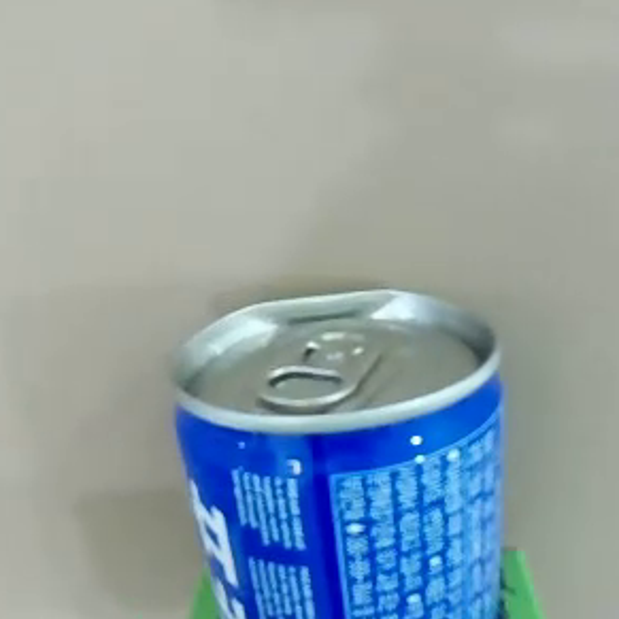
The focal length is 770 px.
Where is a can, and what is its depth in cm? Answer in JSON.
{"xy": [341, 417], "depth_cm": 10.8}
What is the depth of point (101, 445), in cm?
15.3
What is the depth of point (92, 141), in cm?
12.7
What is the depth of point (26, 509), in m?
0.158
